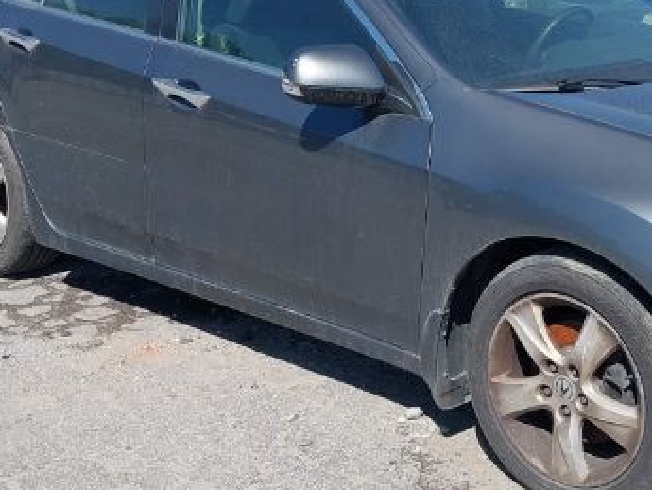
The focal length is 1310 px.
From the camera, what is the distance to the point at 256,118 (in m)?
4.24

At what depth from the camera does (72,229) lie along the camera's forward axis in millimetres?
5121

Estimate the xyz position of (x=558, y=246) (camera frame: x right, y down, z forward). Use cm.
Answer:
(63, 1, 354)

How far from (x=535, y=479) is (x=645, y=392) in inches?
20.5

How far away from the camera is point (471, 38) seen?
158 inches

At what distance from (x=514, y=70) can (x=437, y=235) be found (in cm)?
59

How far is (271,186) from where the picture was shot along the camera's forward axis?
423 cm

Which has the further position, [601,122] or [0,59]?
[0,59]

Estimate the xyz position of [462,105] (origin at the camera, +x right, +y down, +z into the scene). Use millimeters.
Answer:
(393, -405, 3767)

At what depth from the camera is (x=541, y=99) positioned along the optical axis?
3.75 m

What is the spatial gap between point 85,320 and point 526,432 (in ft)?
7.10

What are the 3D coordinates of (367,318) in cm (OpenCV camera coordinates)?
(13, 22, 404)

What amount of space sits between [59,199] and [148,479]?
152 centimetres

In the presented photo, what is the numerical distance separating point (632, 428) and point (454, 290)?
663 mm

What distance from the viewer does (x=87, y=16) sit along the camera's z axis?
5.00 meters

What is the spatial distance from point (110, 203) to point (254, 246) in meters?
0.79

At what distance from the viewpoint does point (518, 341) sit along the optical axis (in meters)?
3.67

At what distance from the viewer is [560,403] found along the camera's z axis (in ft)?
11.7

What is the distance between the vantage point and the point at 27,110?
5.19 meters
